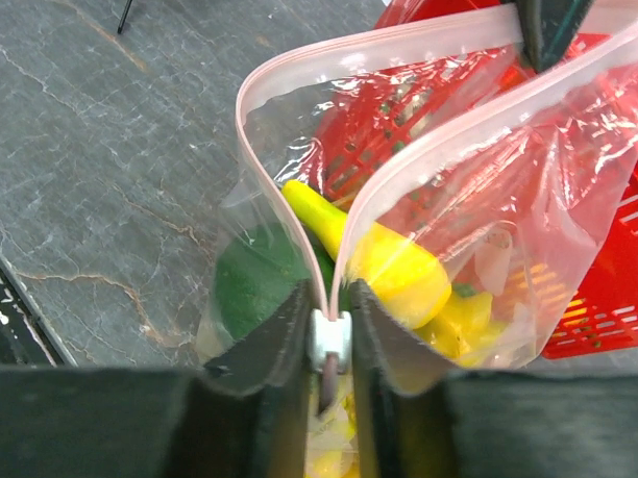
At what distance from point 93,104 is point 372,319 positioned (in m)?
0.32

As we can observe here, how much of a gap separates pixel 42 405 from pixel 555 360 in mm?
613

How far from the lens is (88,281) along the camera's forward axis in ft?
0.91

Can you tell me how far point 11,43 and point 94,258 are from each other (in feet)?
0.57

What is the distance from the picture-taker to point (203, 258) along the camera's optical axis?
1.089 ft

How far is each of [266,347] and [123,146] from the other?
297mm

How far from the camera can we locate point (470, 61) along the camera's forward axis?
0.19 metres

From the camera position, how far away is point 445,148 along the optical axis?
151 millimetres

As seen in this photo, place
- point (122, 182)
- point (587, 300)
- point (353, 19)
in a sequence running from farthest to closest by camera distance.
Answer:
point (353, 19) > point (587, 300) > point (122, 182)

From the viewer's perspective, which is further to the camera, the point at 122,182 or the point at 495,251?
the point at 122,182

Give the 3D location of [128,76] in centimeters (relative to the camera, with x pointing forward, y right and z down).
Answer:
(37.2, -15.5, -13.3)

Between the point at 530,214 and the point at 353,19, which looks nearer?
the point at 530,214

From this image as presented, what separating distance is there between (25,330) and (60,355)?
22 mm

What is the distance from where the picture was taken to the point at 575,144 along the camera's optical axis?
180mm

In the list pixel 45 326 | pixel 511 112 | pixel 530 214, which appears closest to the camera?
pixel 511 112

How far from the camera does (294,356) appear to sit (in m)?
0.09

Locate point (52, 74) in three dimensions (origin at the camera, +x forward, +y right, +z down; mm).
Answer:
(332, -194, -120)

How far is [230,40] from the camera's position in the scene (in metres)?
0.47

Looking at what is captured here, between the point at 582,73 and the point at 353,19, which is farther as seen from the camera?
the point at 353,19

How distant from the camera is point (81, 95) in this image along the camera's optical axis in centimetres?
33.8

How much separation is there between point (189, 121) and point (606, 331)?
452mm

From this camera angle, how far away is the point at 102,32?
378 millimetres

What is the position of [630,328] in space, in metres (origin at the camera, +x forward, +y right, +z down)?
(0.431, 0.307, 0.089)
